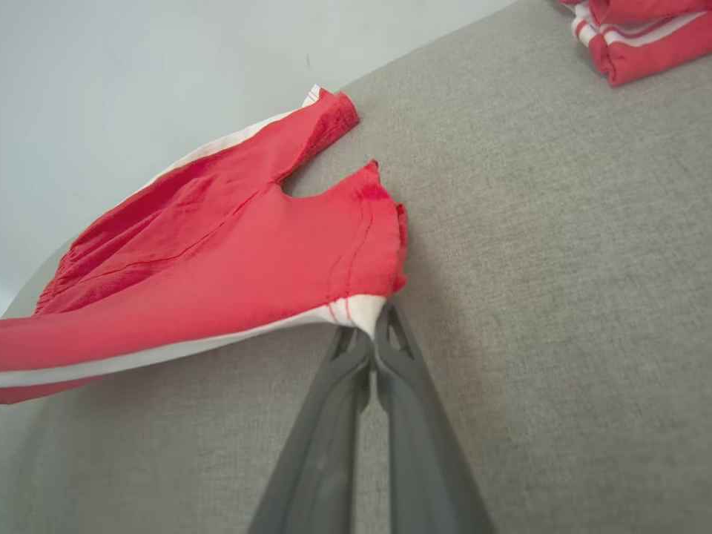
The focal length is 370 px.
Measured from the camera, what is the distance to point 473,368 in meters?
0.139

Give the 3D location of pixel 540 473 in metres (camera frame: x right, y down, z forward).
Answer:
(0.061, 0.068, 0.109)

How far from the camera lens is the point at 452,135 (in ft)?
0.757

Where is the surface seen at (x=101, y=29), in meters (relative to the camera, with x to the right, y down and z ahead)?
(-0.365, -0.342, 0.558)

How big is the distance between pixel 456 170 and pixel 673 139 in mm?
103

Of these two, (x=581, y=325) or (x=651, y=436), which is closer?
(x=651, y=436)

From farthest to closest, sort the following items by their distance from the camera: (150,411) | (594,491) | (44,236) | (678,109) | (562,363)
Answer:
(44,236)
(150,411)
(678,109)
(562,363)
(594,491)

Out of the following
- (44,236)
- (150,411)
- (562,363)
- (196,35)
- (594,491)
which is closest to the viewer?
(594,491)

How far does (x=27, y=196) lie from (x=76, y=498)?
0.818 meters

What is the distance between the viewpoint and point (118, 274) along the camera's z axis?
29.1 cm

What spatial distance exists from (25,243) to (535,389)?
1.136 m

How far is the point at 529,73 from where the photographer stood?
23.6 centimetres

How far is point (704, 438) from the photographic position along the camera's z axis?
0.304 feet

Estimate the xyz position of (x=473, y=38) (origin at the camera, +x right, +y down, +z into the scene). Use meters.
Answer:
(0.102, -0.198, 0.317)

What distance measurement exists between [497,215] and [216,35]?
1.825 feet

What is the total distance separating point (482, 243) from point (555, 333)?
0.183 feet

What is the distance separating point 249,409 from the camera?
182 millimetres

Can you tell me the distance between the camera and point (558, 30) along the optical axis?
0.841 feet

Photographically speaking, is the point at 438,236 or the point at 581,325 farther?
the point at 438,236

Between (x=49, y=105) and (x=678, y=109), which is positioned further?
(x=49, y=105)

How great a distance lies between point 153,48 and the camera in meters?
0.572

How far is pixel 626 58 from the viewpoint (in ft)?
0.602

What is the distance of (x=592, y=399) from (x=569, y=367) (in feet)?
0.043
